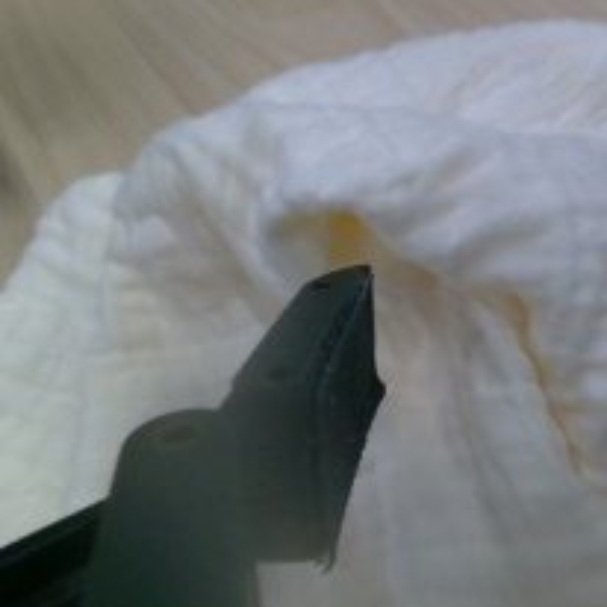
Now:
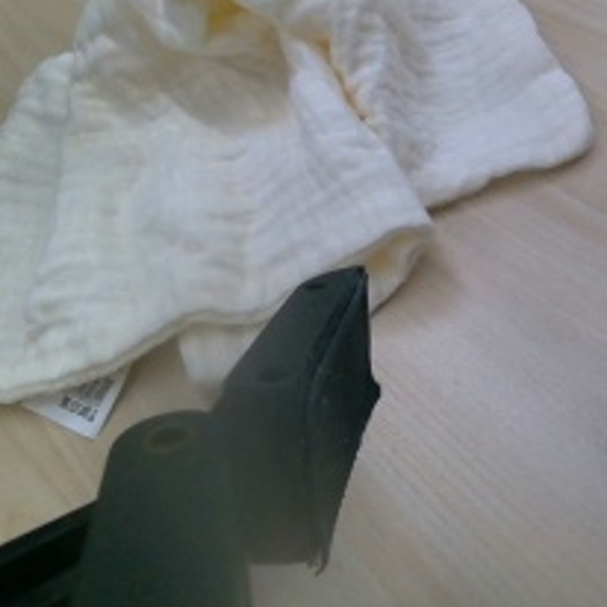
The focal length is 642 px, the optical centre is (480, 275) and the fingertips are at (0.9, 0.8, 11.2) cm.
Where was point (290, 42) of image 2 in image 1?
[462, 301]
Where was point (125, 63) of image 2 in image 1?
[187, 262]
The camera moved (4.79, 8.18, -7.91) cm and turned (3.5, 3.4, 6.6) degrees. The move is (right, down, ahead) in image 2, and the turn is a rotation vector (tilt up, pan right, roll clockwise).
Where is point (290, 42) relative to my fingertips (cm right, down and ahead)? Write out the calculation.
Match in image 1: (462, 301)
Lens distortion: small
With the camera's turn undone = (462, 301) rotated by (-3.5, -3.4, -6.6) degrees = (429, 345)
Disparity in y = 345 - 42 = 303 px
Pixels from centre = 345 - 275 = 70 px
Depth = (focal length * move down - pixels from centre * move ahead) / disparity = (642 * 8.18 - 70 * (-7.91)) / 303 = (5251.56 - (-553.7)) / 303 = 5805.26 / 303 = 19.2 cm
Right of the camera = (x - centre x) * depth / focal length = (290 - 480) * 19.2 / 642 = -5.7 cm
Down from the camera = (y - centre y) * depth / focal length = (42 - 275) * 19.2 / 642 = -7.0 cm
From the fingertips = (right, down, depth) - fingertips = (-5.7, -7.0, 19.2) - (0.9, 0.8, 11.2) = (-6.6, -7.8, 8.0) cm
Between the fingers? no
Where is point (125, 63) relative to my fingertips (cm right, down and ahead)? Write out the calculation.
Match in image 1: (187, 262)
Lens distortion: small
With the camera's turn undone = (187, 262) rotated by (-3.5, -3.4, -6.6) degrees = (142, 338)
Disparity in y = 338 - 63 = 275 px
Pixels from centre = 338 - 275 = 63 px
Depth = (focal length * move down - pixels from centre * move ahead) / disparity = (642 * 8.18 - 63 * (-7.91)) / 275 = (5251.56 - (-498.33)) / 275 = 5749.89 / 275 = 20.9 cm
Right of the camera: about -11.7 cm
Down from the camera: about -7.0 cm
From the fingertips = (right, down, depth) - fingertips = (-11.7, -7.0, 20.9) - (0.9, 0.8, 11.2) = (-12.6, -7.8, 9.7) cm
Between the fingers? no
